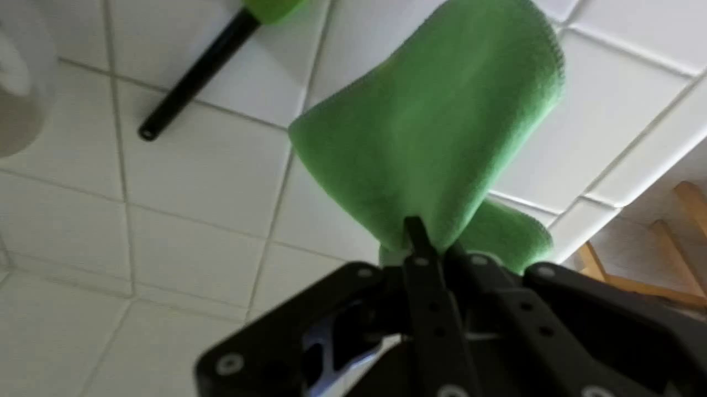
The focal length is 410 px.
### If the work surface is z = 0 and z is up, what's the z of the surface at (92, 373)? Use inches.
2.6in

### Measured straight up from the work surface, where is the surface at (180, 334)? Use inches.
0.8in

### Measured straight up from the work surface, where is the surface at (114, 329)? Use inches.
1.1in

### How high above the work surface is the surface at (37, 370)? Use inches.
2.9in

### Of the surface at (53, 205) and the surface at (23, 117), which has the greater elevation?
The surface at (23, 117)

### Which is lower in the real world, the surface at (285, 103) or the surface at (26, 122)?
The surface at (285, 103)

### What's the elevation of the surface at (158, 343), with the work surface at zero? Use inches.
1.3in

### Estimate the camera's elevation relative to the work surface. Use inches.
8.3in

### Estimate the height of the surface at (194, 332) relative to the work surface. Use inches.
0.7in

